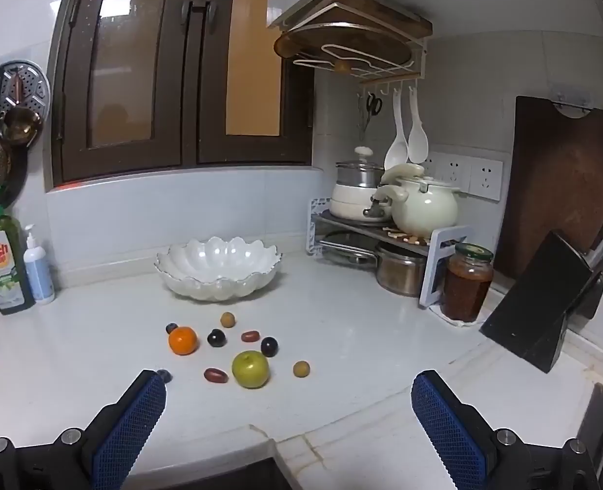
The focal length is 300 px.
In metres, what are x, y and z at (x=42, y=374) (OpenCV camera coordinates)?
(-0.399, 0.184, 0.301)

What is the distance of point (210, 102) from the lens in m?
0.739

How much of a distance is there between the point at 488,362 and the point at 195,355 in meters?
0.481

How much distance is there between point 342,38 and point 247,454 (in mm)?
717

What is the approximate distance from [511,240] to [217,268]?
0.689 metres

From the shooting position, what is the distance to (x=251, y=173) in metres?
0.790

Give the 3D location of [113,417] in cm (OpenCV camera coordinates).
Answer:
(-5.5, 4.8, 6.4)

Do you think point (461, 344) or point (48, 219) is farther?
point (48, 219)

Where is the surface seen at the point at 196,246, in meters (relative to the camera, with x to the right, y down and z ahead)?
(-0.268, 0.001, 0.740)

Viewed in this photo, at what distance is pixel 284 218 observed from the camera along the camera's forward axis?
2.878ft

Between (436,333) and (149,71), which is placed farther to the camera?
(149,71)

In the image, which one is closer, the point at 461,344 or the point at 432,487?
the point at 432,487

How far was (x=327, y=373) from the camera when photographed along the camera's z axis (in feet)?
1.296

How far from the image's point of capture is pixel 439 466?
23.4cm

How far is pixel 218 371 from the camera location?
1.195 ft

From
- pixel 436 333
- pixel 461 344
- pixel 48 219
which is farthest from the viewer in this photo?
pixel 48 219

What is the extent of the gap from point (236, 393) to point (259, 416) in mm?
53

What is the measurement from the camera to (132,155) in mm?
680

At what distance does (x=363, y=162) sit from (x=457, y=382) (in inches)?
21.68

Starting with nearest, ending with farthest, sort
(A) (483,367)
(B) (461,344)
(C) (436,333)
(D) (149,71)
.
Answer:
(A) (483,367)
(B) (461,344)
(C) (436,333)
(D) (149,71)

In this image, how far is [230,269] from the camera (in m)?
0.730

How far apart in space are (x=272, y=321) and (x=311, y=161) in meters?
0.585

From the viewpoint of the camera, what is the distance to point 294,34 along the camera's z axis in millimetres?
534
